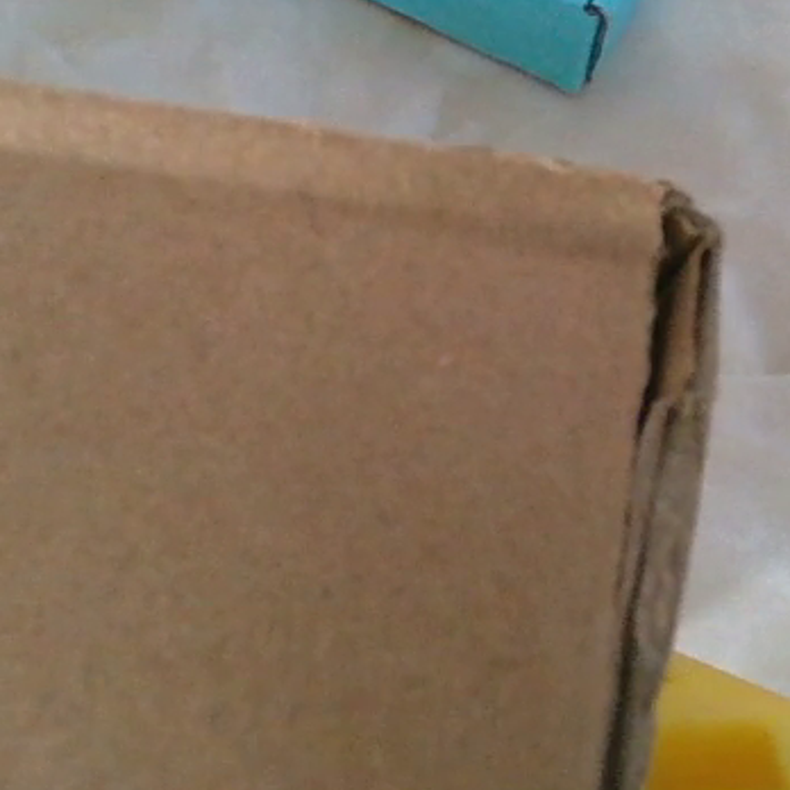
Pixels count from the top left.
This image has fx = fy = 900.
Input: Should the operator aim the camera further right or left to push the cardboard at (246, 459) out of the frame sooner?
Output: right
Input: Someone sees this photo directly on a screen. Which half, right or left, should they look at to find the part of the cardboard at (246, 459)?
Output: left
